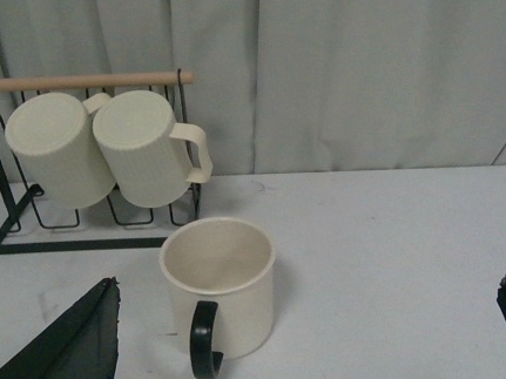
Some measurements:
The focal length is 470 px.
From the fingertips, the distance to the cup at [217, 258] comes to 347 mm.
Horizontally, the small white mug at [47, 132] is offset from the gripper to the left.
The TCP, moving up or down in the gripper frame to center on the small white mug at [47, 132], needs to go 107 mm down.
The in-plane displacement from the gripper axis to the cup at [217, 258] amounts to 42 mm left and 218 mm down.
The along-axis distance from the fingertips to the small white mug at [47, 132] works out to 309 mm.
